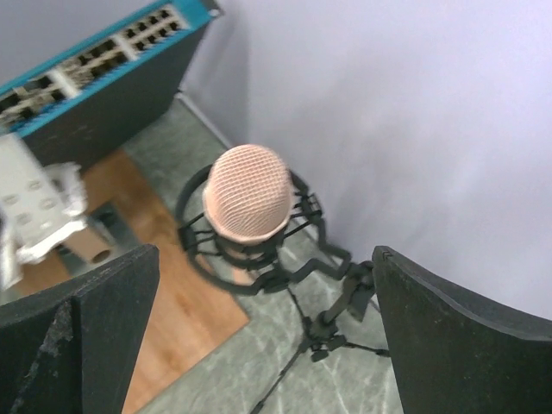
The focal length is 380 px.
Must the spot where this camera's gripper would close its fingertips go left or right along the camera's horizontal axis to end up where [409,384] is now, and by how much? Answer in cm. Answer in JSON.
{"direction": "right", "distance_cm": 4.3}

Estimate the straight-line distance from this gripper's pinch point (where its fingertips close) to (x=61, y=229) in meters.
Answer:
0.198

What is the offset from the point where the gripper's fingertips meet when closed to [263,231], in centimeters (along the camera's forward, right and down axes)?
(5.2, -0.2, -0.5)

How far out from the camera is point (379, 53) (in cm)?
32.3

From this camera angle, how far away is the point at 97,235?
16.80 inches

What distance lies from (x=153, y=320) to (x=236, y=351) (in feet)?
0.384

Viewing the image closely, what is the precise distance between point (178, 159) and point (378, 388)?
1.487 ft

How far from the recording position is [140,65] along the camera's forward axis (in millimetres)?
364

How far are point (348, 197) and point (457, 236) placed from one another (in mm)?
154

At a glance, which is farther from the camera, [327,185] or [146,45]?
[327,185]

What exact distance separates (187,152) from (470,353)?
0.603 metres

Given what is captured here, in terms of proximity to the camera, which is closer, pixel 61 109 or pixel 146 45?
pixel 61 109

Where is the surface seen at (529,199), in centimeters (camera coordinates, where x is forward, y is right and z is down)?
(29.4, 20.1, -0.6)

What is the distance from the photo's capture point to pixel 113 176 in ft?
1.928

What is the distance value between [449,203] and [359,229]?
174mm

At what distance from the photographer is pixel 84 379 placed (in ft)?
0.307

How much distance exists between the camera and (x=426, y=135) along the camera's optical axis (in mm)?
337

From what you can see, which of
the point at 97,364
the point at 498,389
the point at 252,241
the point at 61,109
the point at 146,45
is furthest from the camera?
the point at 146,45

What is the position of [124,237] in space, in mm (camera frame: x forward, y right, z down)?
(541, -219, 44)

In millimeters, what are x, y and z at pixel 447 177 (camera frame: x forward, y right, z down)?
(347, 160, -28)

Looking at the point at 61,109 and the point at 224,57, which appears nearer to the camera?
the point at 61,109

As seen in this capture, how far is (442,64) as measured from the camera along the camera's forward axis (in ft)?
0.931

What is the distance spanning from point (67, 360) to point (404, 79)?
31.7 centimetres

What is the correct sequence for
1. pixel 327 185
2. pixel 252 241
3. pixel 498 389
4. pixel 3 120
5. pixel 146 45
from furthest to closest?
pixel 327 185 → pixel 146 45 → pixel 3 120 → pixel 252 241 → pixel 498 389

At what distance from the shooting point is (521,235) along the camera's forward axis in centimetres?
31.9

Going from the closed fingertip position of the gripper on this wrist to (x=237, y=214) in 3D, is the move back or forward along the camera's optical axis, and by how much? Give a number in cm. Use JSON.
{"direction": "forward", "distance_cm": 4.3}

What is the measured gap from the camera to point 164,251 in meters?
0.535
